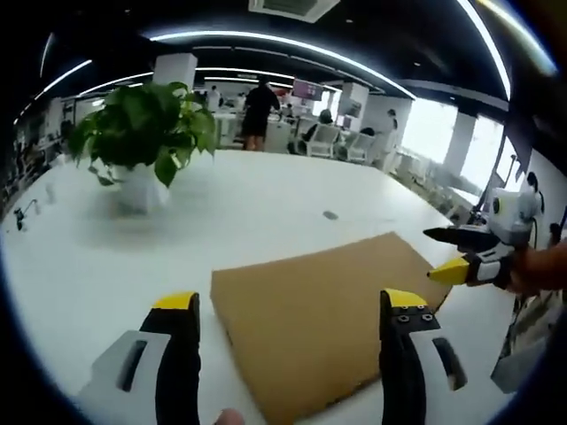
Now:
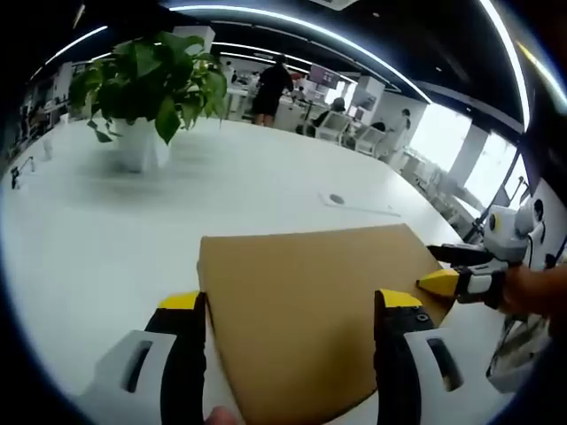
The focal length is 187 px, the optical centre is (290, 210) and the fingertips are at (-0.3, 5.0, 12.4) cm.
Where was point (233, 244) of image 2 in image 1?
[238, 275]
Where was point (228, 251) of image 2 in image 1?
[234, 281]
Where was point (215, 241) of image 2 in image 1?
[225, 273]
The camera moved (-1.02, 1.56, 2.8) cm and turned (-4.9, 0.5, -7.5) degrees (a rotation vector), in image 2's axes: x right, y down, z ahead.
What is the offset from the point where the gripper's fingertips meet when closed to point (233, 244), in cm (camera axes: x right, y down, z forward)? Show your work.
In image 1: (238, 275)
Lens distortion: small
Without the rotation = (238, 275) rotated by (4.9, -0.5, 7.5) degrees = (231, 251)
Shift in y = 251 - 244 = 7 px, too small to triangulate
Depth by eye ≈ 14.2 cm
Right of the camera ≈ -4.5 cm
Down from the camera ≈ 2.7 cm
Offset = (right, down, depth) - fingertips = (-4.5, 2.7, 14.2) - (-0.3, 5.0, 12.4) = (-4.2, -2.3, 1.8) cm
Between the fingers? no
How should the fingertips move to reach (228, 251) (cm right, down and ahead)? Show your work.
In image 1: (234, 281)
Lens distortion: small
Without the rotation = (234, 281) rotated by (4.9, -0.5, 7.5) degrees = (226, 256)
Shift in y = 256 - 251 = 5 px, too small to triangulate
Depth by eye ≈ 13.5 cm
Right of the camera ≈ -4.8 cm
Down from the camera ≈ 3.1 cm
Offset = (right, down, depth) - fingertips = (-4.8, 3.1, 13.5) - (-0.3, 5.0, 12.4) = (-4.5, -1.9, 1.1) cm
Between the fingers? no
